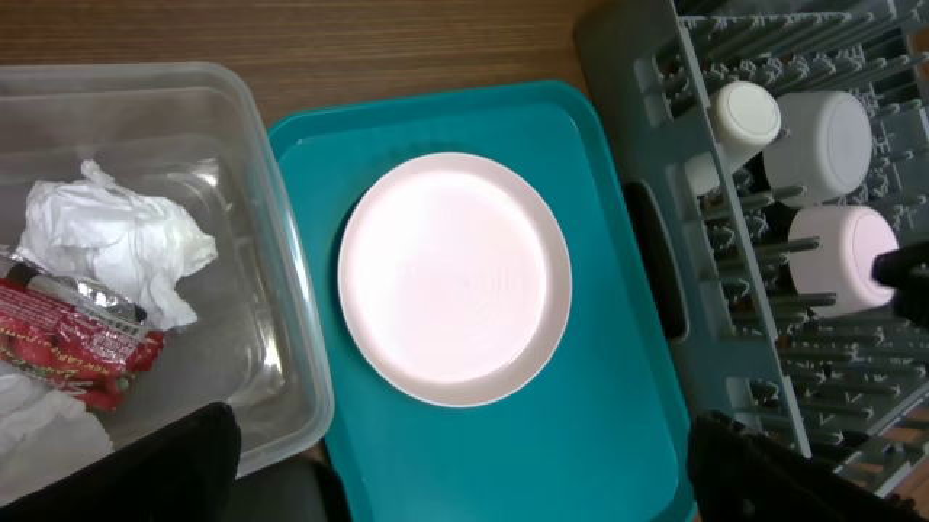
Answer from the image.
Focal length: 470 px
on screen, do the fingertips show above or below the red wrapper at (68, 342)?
below

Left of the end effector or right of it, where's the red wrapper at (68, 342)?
left

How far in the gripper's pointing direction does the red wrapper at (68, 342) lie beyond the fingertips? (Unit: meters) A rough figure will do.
0.12 meters

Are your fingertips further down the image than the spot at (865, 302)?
yes

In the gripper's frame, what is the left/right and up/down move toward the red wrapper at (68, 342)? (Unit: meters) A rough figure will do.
left 0.19 meters / down 0.06 meters

